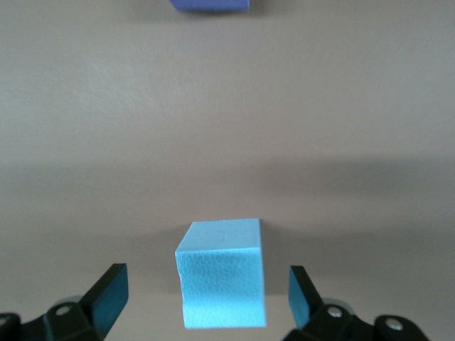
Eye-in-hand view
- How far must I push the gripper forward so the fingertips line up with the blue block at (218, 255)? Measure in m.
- Along the tool axis, the blue block at (218, 255) sits beyond the tool tip by 0.021 m.
